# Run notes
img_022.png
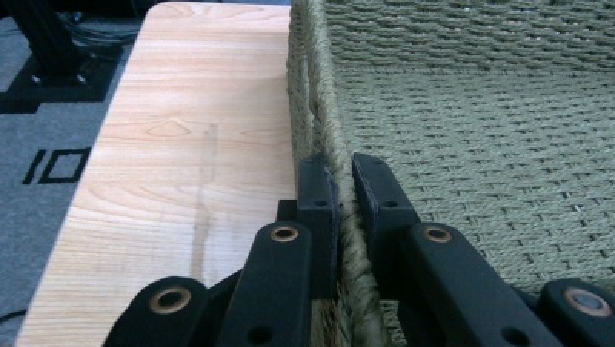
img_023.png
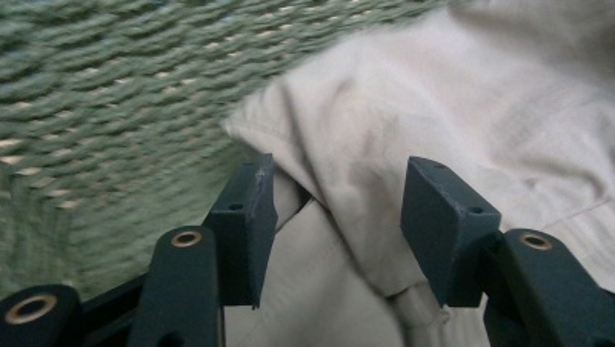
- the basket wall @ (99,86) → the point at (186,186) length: 2.6 inches
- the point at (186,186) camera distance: 7.1 inches
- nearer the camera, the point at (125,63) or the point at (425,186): the point at (425,186)
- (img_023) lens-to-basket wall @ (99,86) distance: 5.3 inches
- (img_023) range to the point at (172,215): 6.7 inches
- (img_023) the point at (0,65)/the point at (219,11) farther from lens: the point at (219,11)
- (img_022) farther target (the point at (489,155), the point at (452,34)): the point at (452,34)
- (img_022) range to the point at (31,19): 37.7 inches
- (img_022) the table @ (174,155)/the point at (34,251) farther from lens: the point at (34,251)
